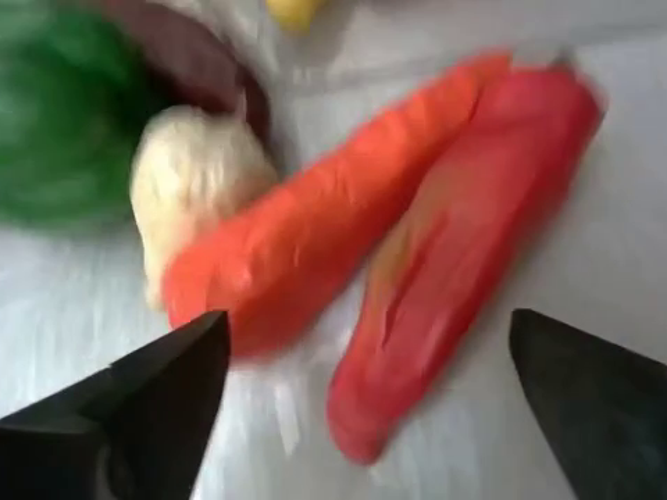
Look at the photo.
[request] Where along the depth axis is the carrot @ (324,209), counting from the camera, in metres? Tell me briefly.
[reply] The distance from the camera to the carrot @ (324,209) is 0.128 metres.
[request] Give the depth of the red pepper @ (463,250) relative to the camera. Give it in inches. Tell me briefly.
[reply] The estimated depth of the red pepper @ (463,250) from the camera is 4.4 inches.
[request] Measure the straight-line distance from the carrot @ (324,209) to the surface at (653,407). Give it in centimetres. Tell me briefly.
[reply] The surface at (653,407) lies at a distance from the carrot @ (324,209) of about 8.7 centimetres.
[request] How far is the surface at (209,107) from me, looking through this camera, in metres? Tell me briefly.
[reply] The z-distance from the camera to the surface at (209,107) is 0.158 metres.
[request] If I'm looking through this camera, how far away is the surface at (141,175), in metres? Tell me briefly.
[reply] The surface at (141,175) sits 0.130 metres from the camera.
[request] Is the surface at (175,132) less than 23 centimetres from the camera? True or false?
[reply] true
